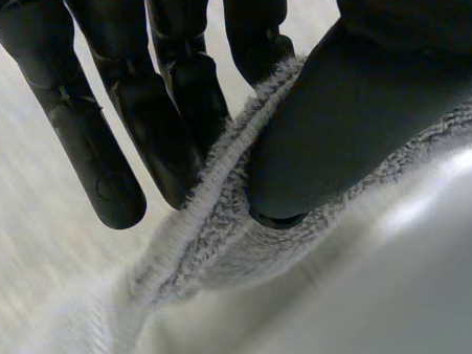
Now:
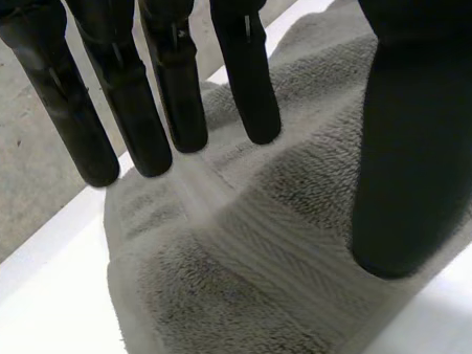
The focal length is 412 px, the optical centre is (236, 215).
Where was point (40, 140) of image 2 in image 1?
[179, 323]
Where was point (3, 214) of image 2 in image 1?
out of view
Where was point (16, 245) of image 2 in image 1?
out of view
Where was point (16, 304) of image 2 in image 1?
out of view
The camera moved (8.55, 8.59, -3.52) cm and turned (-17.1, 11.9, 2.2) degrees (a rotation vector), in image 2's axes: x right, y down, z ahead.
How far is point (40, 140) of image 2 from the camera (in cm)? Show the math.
Match in image 1: (179, 323)
Lens distortion: small
Corrected for the turn = (179, 323) rotated by (17.1, -11.9, -2.2) degrees = (93, 203)
Disparity in y = 203 - 140 = 63 px
Pixels from centre = 203 - 215 = -12 px
Depth = (focal length · move down - pixels from centre · move ahead) / disparity = (412 · 8.59 - (-12) · (-3.52)) / 63 = (3539.08 - 42.24) / 63 = 3496.84 / 63 = 55.5 cm
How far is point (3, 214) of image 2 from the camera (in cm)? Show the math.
Match in image 1: out of view, so can't triangulate
Depth by eye ≈ 54.1 cm
